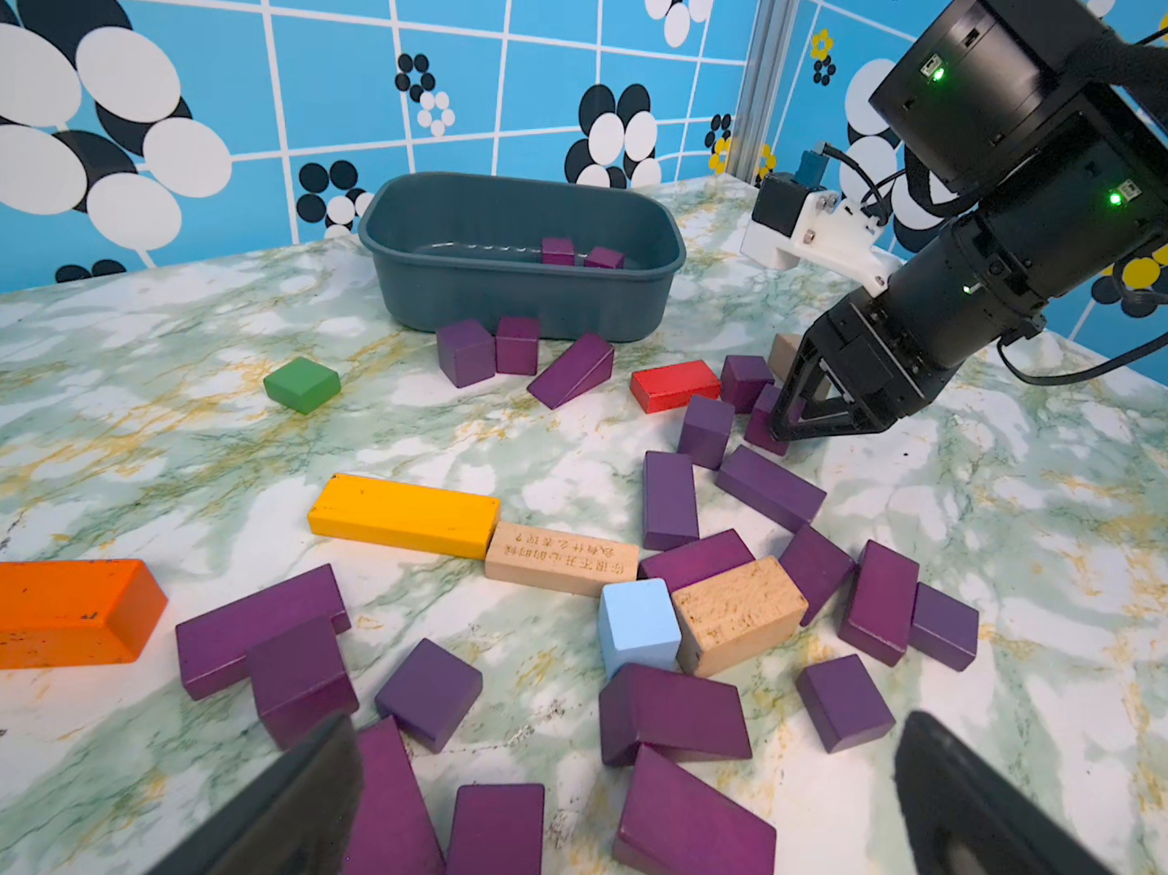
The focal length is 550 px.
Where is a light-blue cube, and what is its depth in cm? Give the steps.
Pixel: (636, 621)
Edge pixels: (598, 633), (677, 621)
Span in the image = √((677 − 598)² + (633 − 621)²) = 80 px
True span ≈ 3.4 cm
Distance = focal length × true span / span in the image = 550 × 3.4 / 80 = 23.4 cm
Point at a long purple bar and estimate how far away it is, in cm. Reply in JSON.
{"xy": [391, 873], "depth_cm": 18.0}
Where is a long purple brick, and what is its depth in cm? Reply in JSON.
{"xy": [223, 632], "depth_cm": 22.7}
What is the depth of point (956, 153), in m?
0.234
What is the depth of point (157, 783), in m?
0.200
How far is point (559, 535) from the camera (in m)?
0.288
